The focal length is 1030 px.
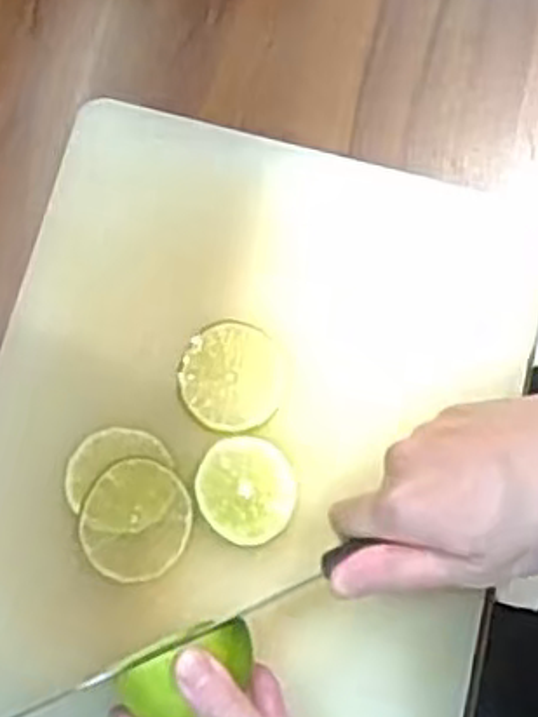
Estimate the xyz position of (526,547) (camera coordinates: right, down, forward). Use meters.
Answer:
(0.096, 0.069, 0.404)

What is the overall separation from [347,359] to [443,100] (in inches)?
6.10

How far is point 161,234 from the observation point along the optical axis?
512mm

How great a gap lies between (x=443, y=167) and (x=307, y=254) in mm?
88

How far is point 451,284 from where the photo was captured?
50.9 cm

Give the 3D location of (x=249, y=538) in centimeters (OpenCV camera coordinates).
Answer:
(-0.9, 8.1, 48.6)

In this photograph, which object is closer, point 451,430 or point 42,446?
point 451,430

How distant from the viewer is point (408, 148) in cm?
53.3

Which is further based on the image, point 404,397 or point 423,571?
point 404,397

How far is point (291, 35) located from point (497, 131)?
4.79 inches

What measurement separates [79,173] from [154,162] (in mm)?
38

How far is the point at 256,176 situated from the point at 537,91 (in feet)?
0.52

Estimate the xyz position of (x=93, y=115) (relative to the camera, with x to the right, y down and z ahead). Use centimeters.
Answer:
(-9.1, -12.5, 51.3)

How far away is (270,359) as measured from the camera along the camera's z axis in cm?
49.8

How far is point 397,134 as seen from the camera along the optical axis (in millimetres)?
533

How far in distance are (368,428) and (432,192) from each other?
127 millimetres

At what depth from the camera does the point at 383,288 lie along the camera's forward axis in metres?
0.51

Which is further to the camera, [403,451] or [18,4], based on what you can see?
[18,4]

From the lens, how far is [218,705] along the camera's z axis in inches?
16.70

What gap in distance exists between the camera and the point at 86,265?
0.51 meters

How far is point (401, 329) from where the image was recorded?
50.1 centimetres
